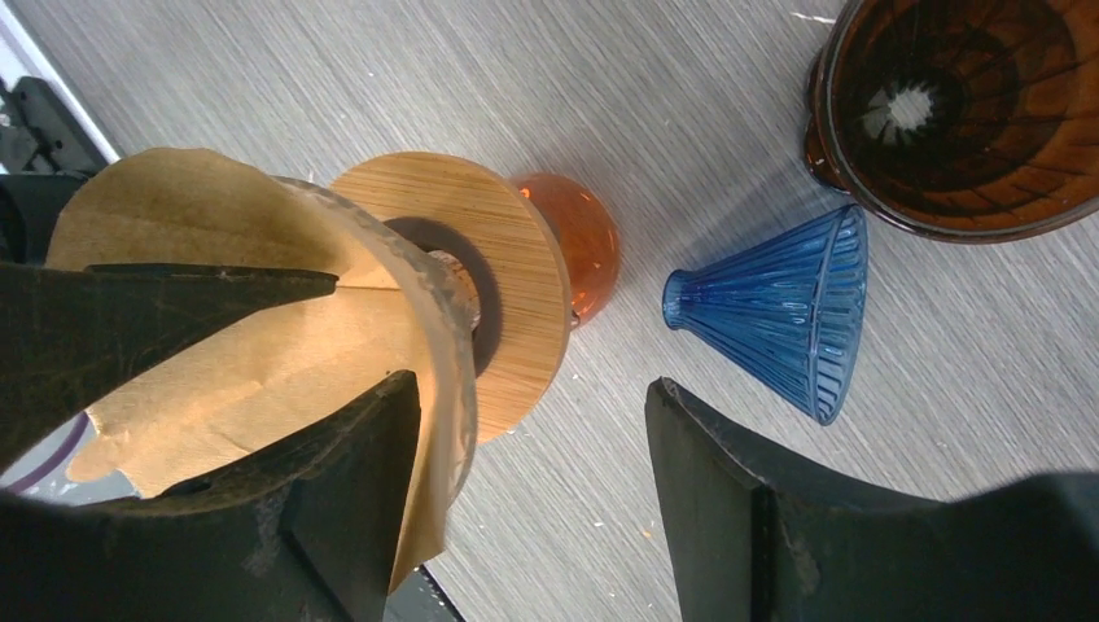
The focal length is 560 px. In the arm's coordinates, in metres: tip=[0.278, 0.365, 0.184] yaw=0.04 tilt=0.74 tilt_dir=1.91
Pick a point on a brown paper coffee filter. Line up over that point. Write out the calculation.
Brown paper coffee filter: at (176, 206)
Going straight down, the gripper lands at: (531, 385)
Error right in the picture ≈ -0.061 m
Error up in the picture ≈ 0.046 m
Picture right, in the arm's axes = (cos(yaw), sin(yaw)) = (cos(0.04), sin(0.04)) = (0.999, 0.040)
Picture up, in the arm's axes = (-sin(yaw), cos(yaw)) = (-0.040, 0.999)
Move = error right × picture right + error up × picture up = -0.061 × (0.999, 0.040) + 0.046 × (-0.040, 0.999) = (-0.063, 0.044) m
Goal = tip + move = (0.278, 0.365) + (-0.063, 0.044) = (0.215, 0.409) m
Distance to move = √((-0.063)² + 0.044²) = 0.077 m
Already lined up (within 0.02 m)? 0.077 ≥ 0.02, so no
